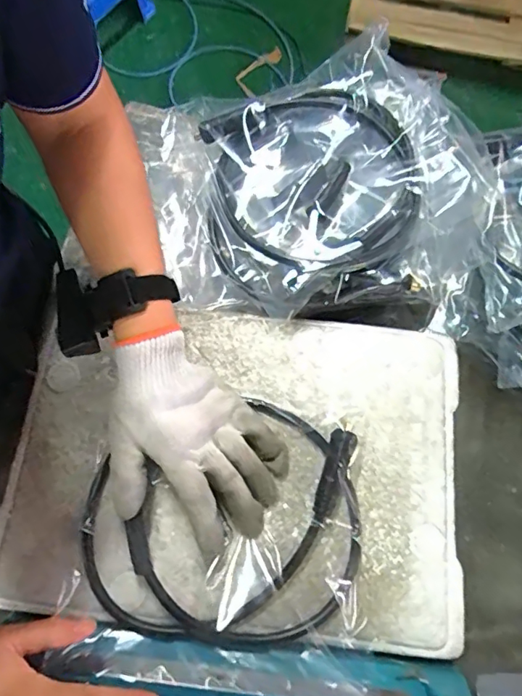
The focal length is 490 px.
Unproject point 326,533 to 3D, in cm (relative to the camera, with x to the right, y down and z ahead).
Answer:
(5.8, 16.3, 43.0)

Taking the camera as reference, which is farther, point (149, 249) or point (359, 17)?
point (359, 17)

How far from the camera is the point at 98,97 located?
36.7cm

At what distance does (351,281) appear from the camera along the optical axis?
0.475 m

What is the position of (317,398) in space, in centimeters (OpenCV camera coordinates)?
(5.4, 4.8, 46.5)

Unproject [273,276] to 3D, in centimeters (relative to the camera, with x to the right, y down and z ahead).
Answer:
(1.2, -7.0, 47.7)

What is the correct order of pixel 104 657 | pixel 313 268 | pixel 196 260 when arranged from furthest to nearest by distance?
pixel 196 260, pixel 313 268, pixel 104 657

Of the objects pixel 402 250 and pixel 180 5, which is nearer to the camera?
pixel 402 250

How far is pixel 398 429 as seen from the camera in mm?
461

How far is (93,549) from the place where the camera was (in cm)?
41.4

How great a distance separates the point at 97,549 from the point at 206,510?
0.352 ft

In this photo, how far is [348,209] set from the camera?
1.652 feet

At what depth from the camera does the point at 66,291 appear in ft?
1.347

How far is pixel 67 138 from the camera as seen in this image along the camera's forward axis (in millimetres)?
367

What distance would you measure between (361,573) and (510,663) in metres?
0.163

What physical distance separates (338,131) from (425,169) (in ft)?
0.325

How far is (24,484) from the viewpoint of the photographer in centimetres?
43.5

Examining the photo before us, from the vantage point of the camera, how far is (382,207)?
1.630 feet

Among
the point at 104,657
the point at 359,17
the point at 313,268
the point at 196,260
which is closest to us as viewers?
the point at 104,657

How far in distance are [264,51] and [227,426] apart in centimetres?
176.3

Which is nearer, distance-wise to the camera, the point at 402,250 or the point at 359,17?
the point at 402,250

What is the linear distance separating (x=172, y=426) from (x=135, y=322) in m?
0.089

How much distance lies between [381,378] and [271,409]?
11.1 centimetres
